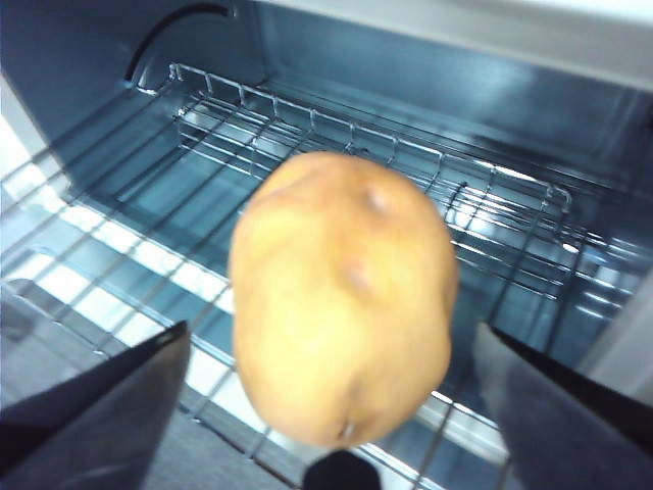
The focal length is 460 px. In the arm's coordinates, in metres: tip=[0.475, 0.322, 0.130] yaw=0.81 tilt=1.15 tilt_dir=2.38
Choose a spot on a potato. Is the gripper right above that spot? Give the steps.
Potato: at (345, 298)
Where the gripper would land: (334, 332)
Gap right in the image ≈ 0.003 m
Gap up in the image ≈ -0.009 m (as if seen from straight overhead; perspective puts the point's pixel above the landing spot)
Image right, in the arm's axes = (cos(yaw), sin(yaw)) = (cos(0.81), sin(0.81)) = (0.689, 0.724)
Image up, in the arm's axes = (-sin(yaw), cos(yaw)) = (-0.724, 0.689)
Move = gap right × image right + gap up × image up = 0.003 × (0.689, 0.724) + (-0.009) × (-0.724, 0.689) = (0.009, -0.004) m
Target = tip + move = (0.475, 0.322) + (0.009, -0.004) = (0.484, 0.318) m
Length of the move = √(0.009² + (-0.004)²) = 0.010 m
Lined up (within 0.02 m)? 0.010 < 0.02, so yes
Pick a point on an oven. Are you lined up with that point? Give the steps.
Oven: at (428, 71)
Where the gripper would land: (334, 332)
Gap right in the image ≈ 0.060 m
Gap up in the image ≈ 0.219 m
Image right, in the arm's axes = (cos(yaw), sin(yaw)) = (cos(0.81), sin(0.81)) = (0.689, 0.724)
Image up, in the arm's axes = (-sin(yaw), cos(yaw)) = (-0.724, 0.689)
Move = gap right × image right + gap up × image up = 0.060 × (0.689, 0.724) + 0.219 × (-0.724, 0.689) = (-0.117, 0.194) m
Target = tip + move = (0.475, 0.322) + (-0.117, 0.194) = (0.358, 0.516) m
Length of the move = √((-0.117)² + 0.194²) = 0.227 m
Lined up (within 0.02 m)? 0.227 ≥ 0.02, so no
